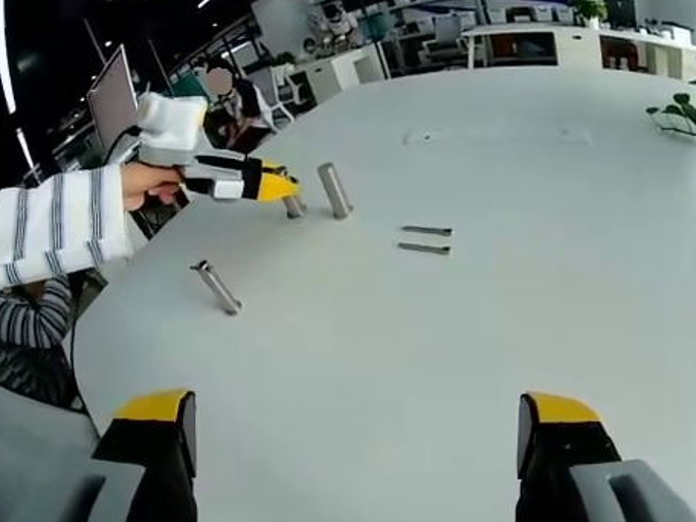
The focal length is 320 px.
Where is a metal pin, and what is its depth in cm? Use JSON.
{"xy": [342, 208], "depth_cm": 37.7}
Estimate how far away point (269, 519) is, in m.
0.147
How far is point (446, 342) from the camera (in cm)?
21.1
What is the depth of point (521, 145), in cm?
38.3
